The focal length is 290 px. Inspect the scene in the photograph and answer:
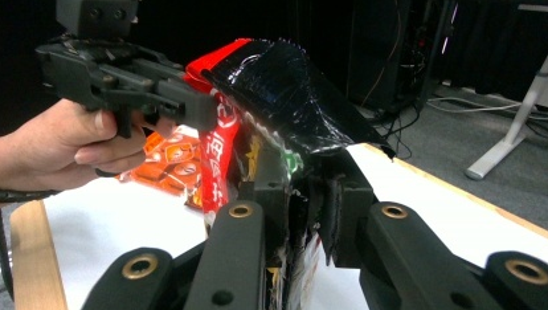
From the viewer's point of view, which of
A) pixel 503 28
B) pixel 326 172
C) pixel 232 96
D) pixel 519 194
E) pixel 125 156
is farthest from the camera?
pixel 503 28

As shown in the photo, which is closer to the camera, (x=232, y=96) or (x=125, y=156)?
(x=232, y=96)

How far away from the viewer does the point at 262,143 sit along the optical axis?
0.332ft

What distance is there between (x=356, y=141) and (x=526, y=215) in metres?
1.47

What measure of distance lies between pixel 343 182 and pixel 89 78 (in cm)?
17.6

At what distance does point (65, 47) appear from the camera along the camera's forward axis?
0.632 feet

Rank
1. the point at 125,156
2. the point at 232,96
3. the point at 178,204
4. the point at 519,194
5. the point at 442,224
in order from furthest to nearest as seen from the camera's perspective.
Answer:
1. the point at 519,194
2. the point at 178,204
3. the point at 442,224
4. the point at 125,156
5. the point at 232,96

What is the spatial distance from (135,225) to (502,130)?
1899 millimetres

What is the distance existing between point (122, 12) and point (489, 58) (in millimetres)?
2182

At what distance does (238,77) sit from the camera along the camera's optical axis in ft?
0.38

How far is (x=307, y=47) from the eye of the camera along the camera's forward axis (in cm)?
156.8

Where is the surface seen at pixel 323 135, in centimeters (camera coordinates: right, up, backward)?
(1.4, 0.6, -8.3)

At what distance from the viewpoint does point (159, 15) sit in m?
1.12

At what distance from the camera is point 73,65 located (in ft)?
0.59

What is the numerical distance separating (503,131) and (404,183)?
1.56 metres

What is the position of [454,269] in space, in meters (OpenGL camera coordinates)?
(0.033, -0.021, -0.053)

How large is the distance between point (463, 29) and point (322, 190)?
7.311 ft

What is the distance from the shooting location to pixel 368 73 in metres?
1.52

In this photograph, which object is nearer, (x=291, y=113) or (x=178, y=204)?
(x=291, y=113)

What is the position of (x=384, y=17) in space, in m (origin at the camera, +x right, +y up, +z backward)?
(0.515, 0.638, -1.332)

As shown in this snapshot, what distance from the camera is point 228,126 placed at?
0.15 metres

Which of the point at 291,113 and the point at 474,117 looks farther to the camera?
the point at 474,117

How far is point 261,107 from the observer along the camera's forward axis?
0.320 feet
